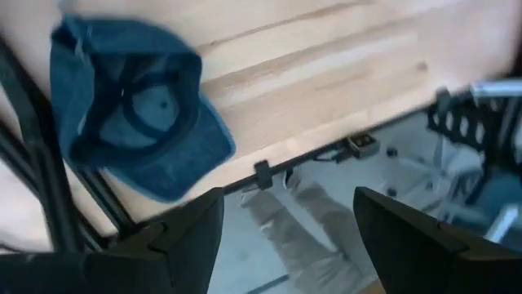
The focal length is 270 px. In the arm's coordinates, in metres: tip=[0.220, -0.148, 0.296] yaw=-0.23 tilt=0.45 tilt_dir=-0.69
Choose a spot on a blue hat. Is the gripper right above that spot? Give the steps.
Blue hat: pixel (140, 126)
Going straight down, the gripper lands at: (186, 64)
Error right in the picture ~ -0.066 m
Error up in the picture ~ -0.067 m
Picture right, in the arm's axes = (cos(yaw), sin(yaw)) = (cos(-0.23), sin(-0.23)) = (0.974, -0.228)
Picture up, in the arm's axes = (-sin(yaw), cos(yaw)) = (0.228, 0.974)
Move = error right * picture right + error up * picture up = -0.066 * (0.974, -0.228) + (-0.067) * (0.228, 0.974) = (-0.080, -0.050) m
Goal = tip + move = (0.220, -0.148) + (-0.080, -0.050) = (0.140, -0.198) m
Distance to move = sqrt((-0.080)**2 + (-0.050)**2) = 0.094 m
Lined up (within 0.02 m)? 0.094 >= 0.02, so no
